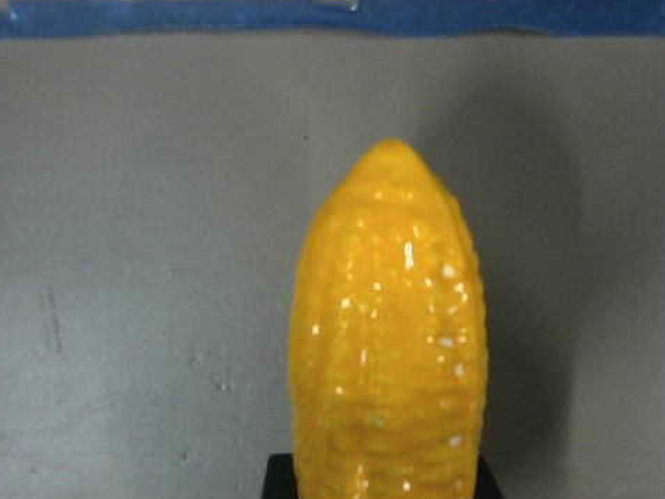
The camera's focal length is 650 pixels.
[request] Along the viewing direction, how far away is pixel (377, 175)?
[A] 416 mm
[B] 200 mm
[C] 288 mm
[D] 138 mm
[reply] [D] 138 mm
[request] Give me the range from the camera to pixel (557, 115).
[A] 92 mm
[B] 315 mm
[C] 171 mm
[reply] [C] 171 mm
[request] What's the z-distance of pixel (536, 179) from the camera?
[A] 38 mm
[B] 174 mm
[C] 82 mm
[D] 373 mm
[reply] [B] 174 mm
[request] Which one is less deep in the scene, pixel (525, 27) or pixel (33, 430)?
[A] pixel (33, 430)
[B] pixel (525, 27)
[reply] [B] pixel (525, 27)
